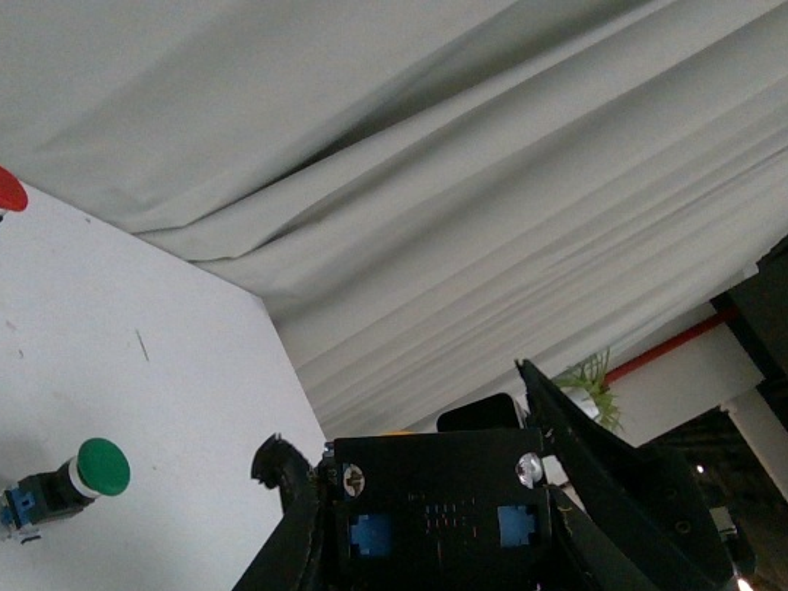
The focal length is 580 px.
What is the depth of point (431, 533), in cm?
8.5
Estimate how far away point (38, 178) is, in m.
0.535
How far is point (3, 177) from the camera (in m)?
0.395
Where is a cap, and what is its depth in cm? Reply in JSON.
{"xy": [102, 463], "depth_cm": 34.8}
